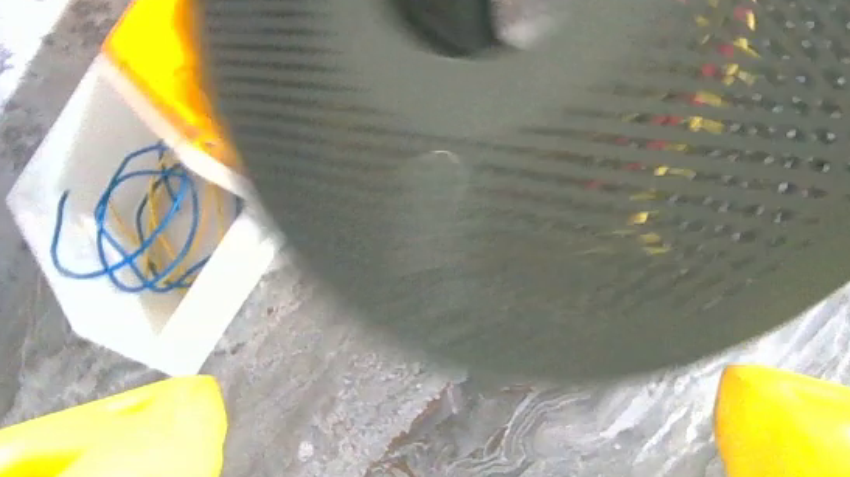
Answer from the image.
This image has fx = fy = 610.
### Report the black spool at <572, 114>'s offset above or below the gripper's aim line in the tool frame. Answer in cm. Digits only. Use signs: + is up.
3

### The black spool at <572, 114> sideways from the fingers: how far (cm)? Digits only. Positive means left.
-2

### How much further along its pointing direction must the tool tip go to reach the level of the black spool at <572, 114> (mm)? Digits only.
42

